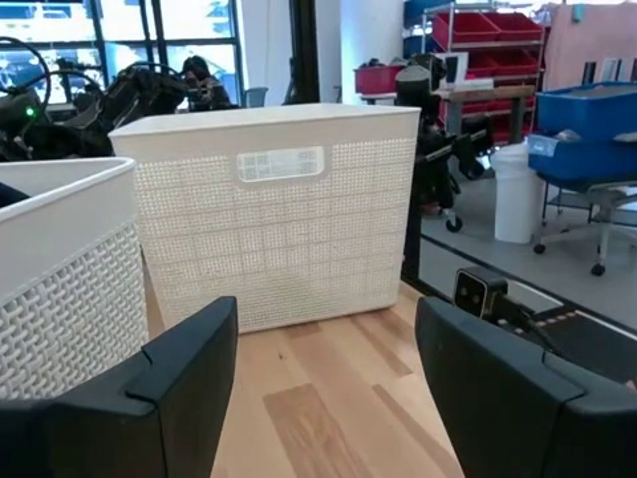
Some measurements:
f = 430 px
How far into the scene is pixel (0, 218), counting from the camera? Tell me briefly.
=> 11.0 centimeters or so.
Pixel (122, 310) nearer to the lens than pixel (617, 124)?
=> Yes
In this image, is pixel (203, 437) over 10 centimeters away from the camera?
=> No
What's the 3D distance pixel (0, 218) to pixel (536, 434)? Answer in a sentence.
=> The distance is about 13.1 centimeters.
